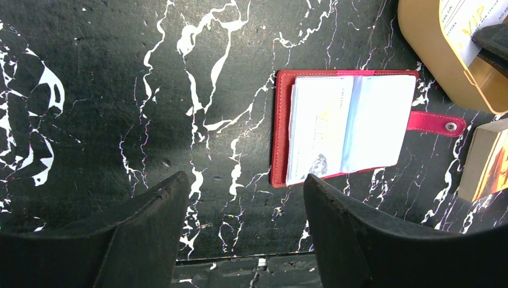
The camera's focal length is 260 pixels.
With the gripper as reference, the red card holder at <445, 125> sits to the right.
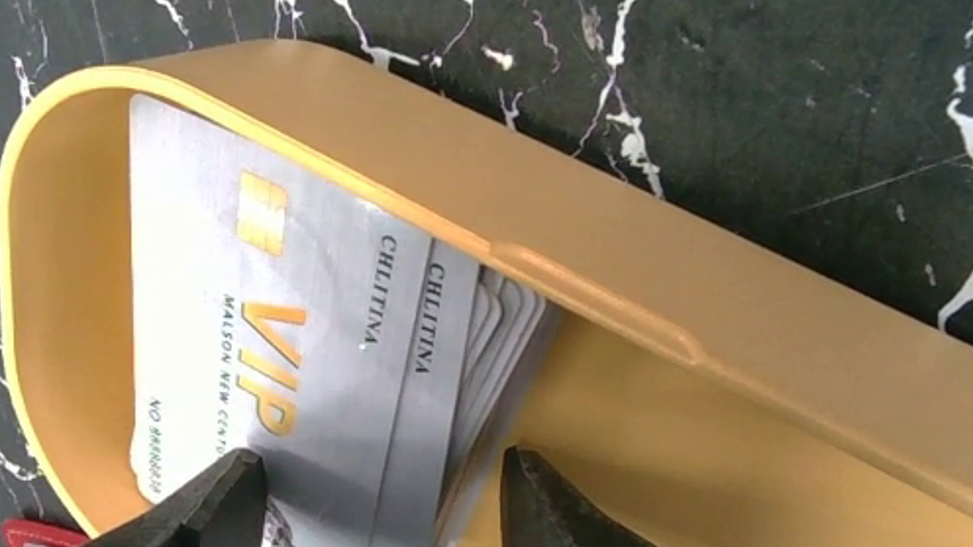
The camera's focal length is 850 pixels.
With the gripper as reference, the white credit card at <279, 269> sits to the left.
